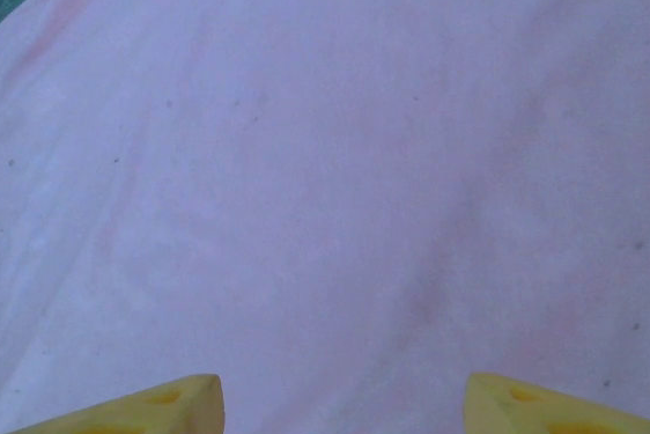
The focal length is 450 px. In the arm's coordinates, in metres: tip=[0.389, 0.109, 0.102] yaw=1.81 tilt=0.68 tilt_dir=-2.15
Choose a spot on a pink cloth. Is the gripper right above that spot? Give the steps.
Pink cloth: pixel (342, 182)
Spot straight below the gripper: (451, 324)
Gap right in the image ≈ -0.043 m
Gap up in the image ≈ 0.054 m
Image right, in the arm's axes = (cos(yaw), sin(yaw)) = (cos(1.81), sin(1.81)) = (-0.237, 0.972)
Image up, in the arm's axes = (-sin(yaw), cos(yaw)) = (-0.972, -0.237)
Move = gap right × image right + gap up × image up = -0.043 × (-0.237, 0.972) + 0.054 × (-0.972, -0.237) = (-0.042, -0.055) m
New position = tip + move = (0.389, 0.109) + (-0.042, -0.055) = (0.347, 0.054) m
Distance to move = √((-0.042)² + (-0.055)²) = 0.069 m
Lined up (within 0.02 m)? 0.069 ≥ 0.02, so no
